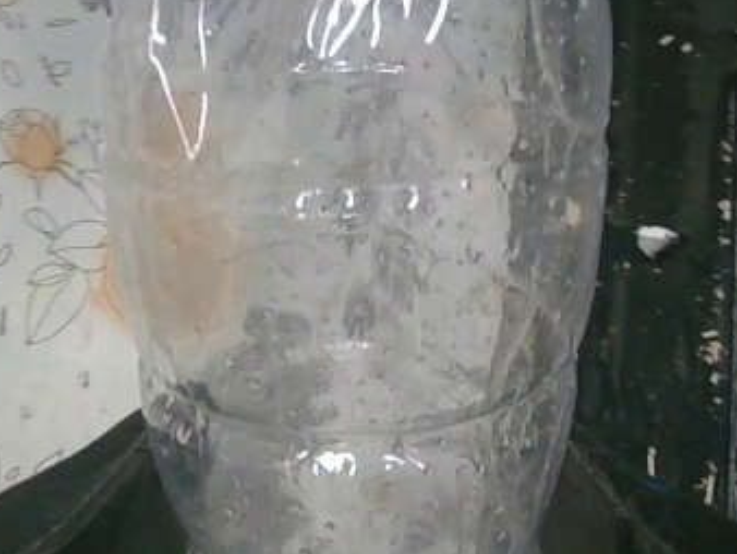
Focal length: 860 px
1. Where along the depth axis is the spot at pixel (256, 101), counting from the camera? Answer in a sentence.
The camera is 8.0 centimeters from the spot at pixel (256, 101).
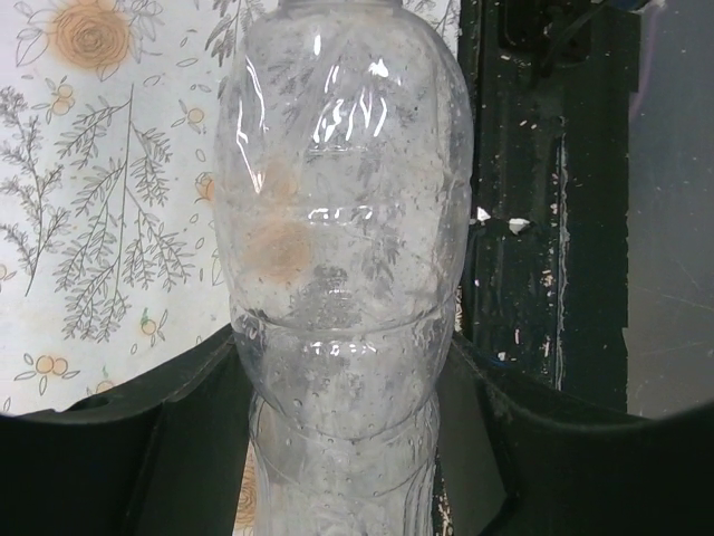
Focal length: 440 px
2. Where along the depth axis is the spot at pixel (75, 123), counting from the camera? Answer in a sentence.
The camera is 25.7 centimeters from the spot at pixel (75, 123).
